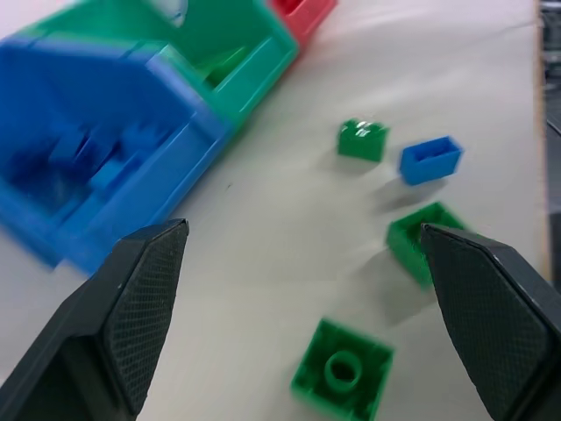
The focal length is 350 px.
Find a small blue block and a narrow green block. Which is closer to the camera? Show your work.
Small blue block: at (427, 161), depth ≈ 20.3 cm
Narrow green block: at (361, 138), depth ≈ 23.0 cm
Compare the depths: 20.3 < 23.0
Closer: small blue block
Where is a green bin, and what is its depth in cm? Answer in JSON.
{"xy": [230, 47], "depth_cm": 31.2}
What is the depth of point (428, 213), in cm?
18.3
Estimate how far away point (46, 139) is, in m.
0.266
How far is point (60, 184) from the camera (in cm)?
25.3
